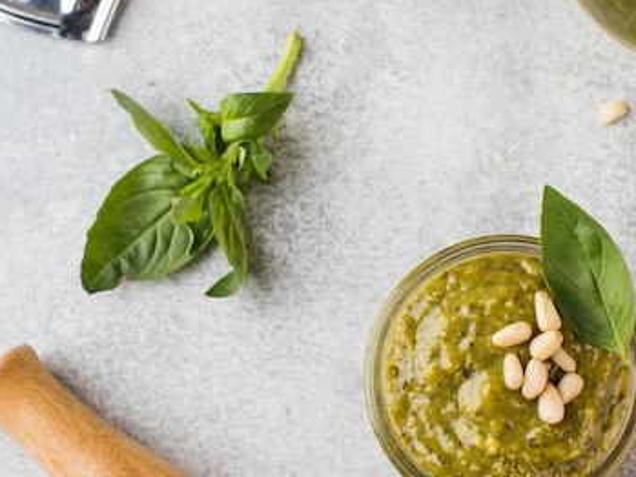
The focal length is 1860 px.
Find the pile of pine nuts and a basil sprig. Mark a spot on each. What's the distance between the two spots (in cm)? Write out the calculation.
Pile of pine nuts: at (540, 361), depth ≈ 47.5 cm
Basil sprig: at (188, 190), depth ≈ 51.3 cm
Difference in the image plane ≈ 10.6 cm
Depth difference = 51.3 − 47.5 = 3.8 cm
Total distance = √(difference in the image plane² + depth difference²) = √(10.6² + 3.8²) = 11.3 cm
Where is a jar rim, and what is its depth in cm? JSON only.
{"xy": [396, 437], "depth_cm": 49.1}
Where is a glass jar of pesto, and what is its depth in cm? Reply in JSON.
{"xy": [474, 399], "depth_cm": 47.3}
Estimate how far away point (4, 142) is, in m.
0.53
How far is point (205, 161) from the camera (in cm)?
51.7
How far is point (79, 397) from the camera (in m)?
0.53
